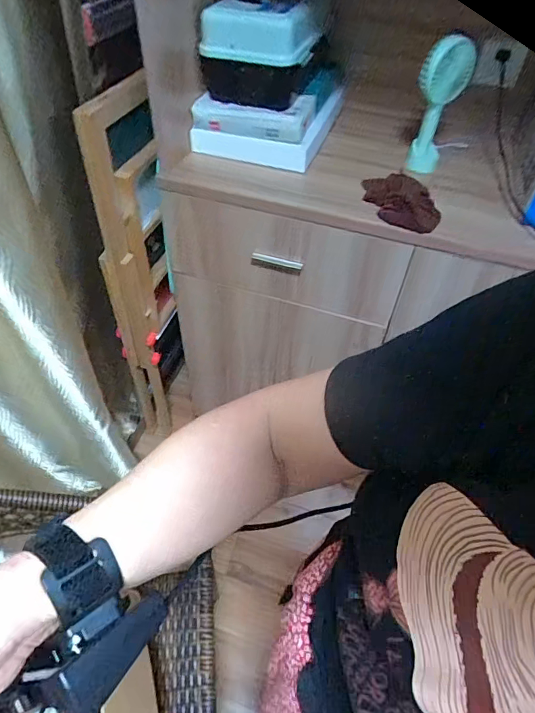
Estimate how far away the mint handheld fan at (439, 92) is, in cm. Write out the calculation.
Edges: (462, 34), (407, 172)
Real size ≈ 28.8 cm
Size in the image = √((462 - 407)² + (172 - 34)²) = 149 px
Focal length ≈ 450 px
Depth = focal length · real size / size in the image = 450 · 28.8 / 149 = 87.0 cm
